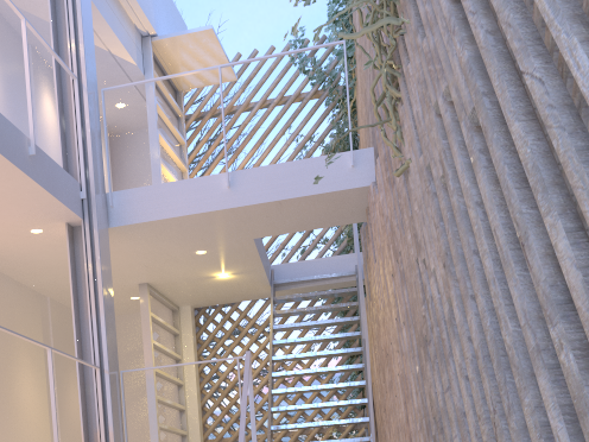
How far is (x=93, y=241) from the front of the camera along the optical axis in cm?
470

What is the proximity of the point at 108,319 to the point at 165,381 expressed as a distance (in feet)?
5.09

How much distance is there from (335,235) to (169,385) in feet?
4.72

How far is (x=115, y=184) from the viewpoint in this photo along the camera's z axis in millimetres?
6844

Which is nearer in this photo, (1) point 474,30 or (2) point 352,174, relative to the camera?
(1) point 474,30

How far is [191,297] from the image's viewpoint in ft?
20.8

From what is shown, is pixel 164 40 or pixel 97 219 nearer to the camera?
pixel 97 219

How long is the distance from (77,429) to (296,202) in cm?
223

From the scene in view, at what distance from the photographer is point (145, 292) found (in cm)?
587

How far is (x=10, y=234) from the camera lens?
4.79 meters

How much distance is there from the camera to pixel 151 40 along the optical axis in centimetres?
626

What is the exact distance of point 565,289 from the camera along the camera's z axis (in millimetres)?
1070

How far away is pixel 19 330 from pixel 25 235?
83 cm

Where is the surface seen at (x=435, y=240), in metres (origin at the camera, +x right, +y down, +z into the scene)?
(0.27, 0.05, 2.06)

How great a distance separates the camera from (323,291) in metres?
6.15

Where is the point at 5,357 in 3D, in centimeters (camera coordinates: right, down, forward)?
(-154, 67, 520)

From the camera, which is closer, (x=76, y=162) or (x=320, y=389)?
(x=76, y=162)

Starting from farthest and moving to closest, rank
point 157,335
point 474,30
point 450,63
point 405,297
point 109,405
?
point 157,335, point 109,405, point 405,297, point 450,63, point 474,30

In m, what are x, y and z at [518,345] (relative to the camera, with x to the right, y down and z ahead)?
(0.28, 0.15, 1.26)

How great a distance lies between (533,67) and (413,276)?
4.70ft

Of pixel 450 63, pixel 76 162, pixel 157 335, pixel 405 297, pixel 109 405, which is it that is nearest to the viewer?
pixel 450 63

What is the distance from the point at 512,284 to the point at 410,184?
4.24 feet

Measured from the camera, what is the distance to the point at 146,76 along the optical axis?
6.20 meters
